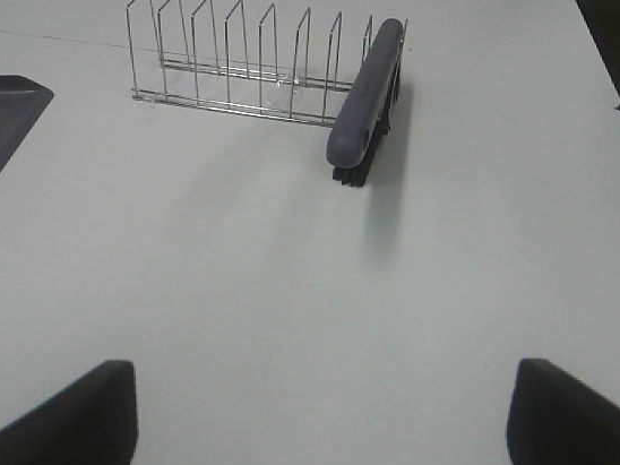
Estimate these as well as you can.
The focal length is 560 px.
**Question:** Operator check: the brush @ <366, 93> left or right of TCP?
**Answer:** Right

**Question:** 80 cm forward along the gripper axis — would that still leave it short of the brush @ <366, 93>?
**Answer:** No

